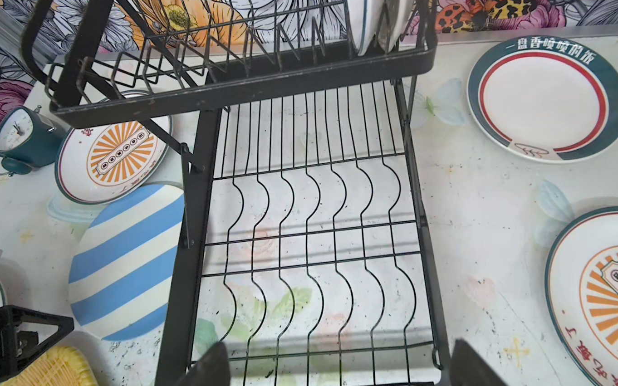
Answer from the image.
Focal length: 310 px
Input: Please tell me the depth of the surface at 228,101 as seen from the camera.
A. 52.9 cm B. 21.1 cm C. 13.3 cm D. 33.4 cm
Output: B. 21.1 cm
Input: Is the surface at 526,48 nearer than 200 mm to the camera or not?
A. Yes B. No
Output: B. No
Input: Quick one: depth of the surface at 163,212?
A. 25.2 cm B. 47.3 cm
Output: B. 47.3 cm
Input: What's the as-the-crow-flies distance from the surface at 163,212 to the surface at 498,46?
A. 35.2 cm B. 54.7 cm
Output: B. 54.7 cm
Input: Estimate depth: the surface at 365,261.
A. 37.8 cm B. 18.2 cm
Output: A. 37.8 cm
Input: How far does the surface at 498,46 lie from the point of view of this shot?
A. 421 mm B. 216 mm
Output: A. 421 mm
